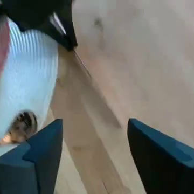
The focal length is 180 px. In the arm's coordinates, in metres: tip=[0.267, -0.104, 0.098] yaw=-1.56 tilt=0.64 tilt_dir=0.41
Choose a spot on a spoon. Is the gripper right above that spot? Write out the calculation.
Spoon: at (19, 126)
Where the gripper would land: (115, 132)
Error right in the picture ≈ -0.131 m
Error up in the picture ≈ 0.008 m
Picture right, in the arm's axes = (cos(yaw), sin(yaw)) = (cos(-1.56), sin(-1.56)) = (0.011, -1.000)
Picture up, in the arm's axes = (-sin(yaw), cos(yaw)) = (1.000, 0.011)
Move = error right × picture right + error up × picture up = -0.131 × (0.011, -1.000) + 0.008 × (1.000, 0.011) = (0.007, 0.131) m
Target = tip + move = (0.267, -0.104) + (0.007, 0.131) = (0.274, 0.027) m
Length of the move = √(0.007² + 0.131²) = 0.131 m
Lined up (within 0.02 m)? 0.131 ≥ 0.02, so no
